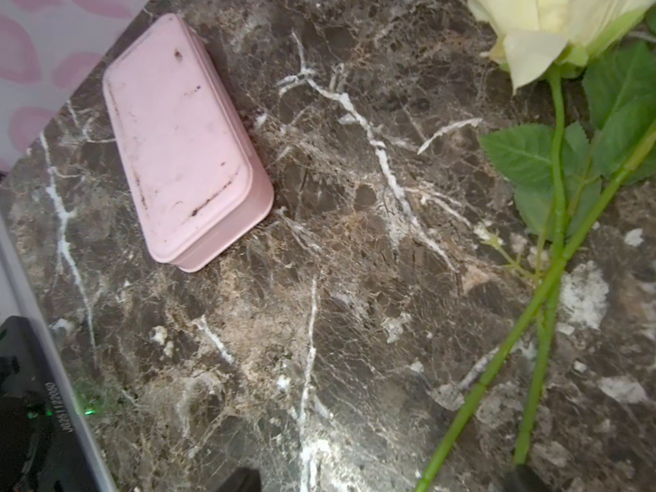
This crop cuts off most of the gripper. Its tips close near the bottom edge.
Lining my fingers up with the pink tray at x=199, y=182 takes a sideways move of 0.118 m left.
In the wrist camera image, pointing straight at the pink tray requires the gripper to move up.
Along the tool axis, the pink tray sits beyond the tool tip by 0.167 m.
